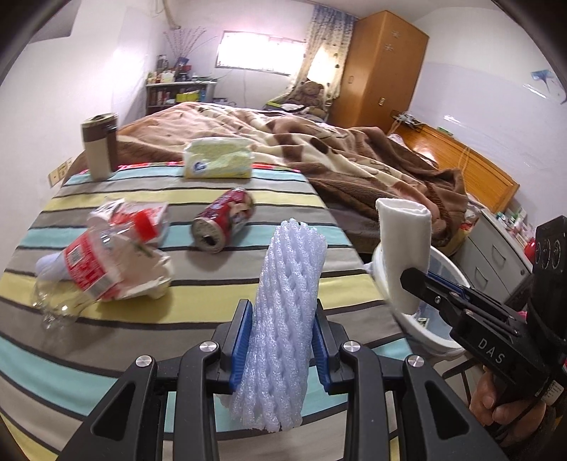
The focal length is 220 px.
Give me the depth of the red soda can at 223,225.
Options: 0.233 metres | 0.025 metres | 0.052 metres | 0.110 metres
0.233 metres
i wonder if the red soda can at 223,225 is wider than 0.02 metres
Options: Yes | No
Yes
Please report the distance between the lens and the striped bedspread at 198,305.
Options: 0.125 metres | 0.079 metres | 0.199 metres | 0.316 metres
0.199 metres
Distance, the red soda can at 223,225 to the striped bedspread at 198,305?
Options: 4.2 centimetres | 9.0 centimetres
9.0 centimetres
